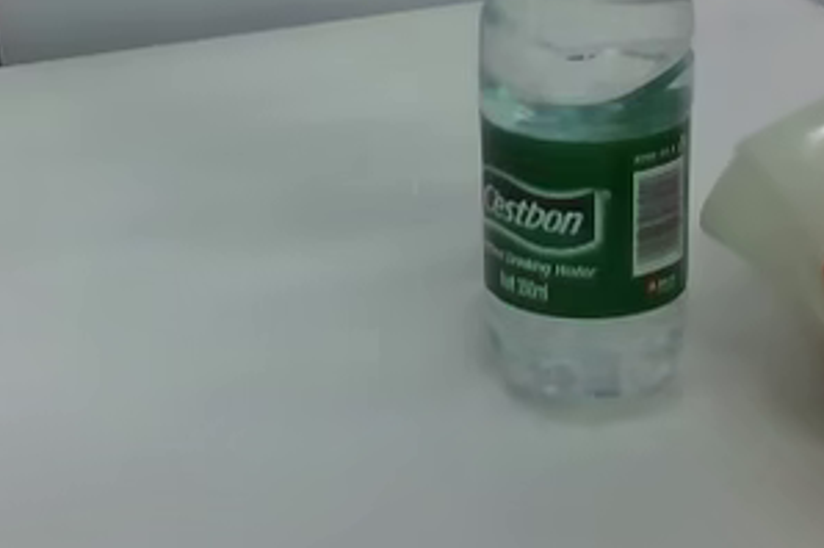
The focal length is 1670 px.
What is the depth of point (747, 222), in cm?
50.3
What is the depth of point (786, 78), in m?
0.757
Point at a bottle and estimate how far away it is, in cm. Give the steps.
Location: (590, 23)
Opposite edges: (482, 87), (689, 87)
Apparent size = 689 − 482 = 207 px
True size ≈ 5.8 cm
Distance = focal length × true size / apparent size = 1670 × 5.8 / 207 = 46.8 cm
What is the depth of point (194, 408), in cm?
50.9
